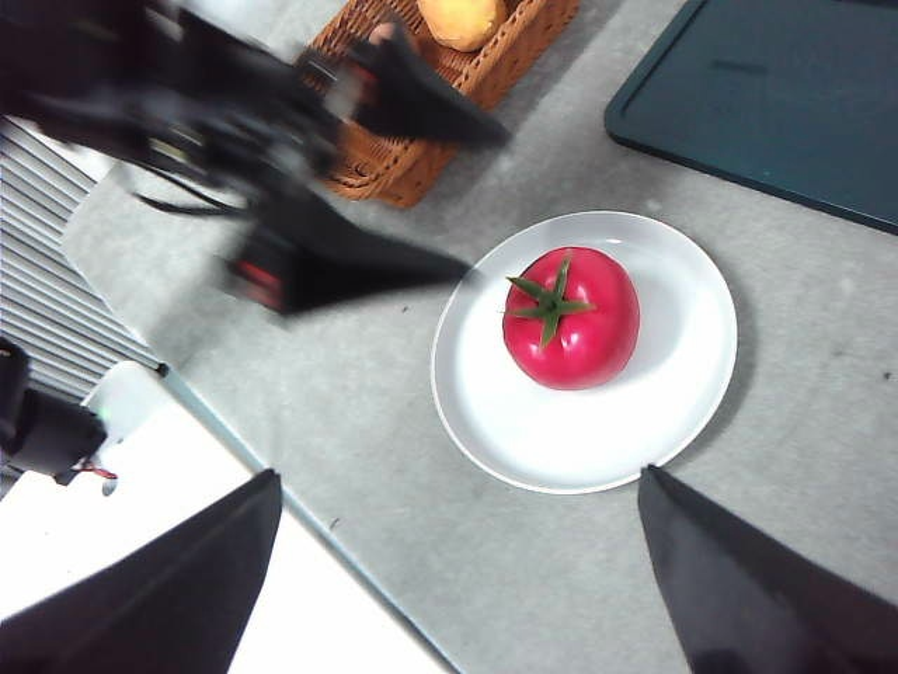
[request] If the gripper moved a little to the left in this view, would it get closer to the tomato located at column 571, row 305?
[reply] no
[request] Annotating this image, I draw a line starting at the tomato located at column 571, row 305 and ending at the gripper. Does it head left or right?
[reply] left
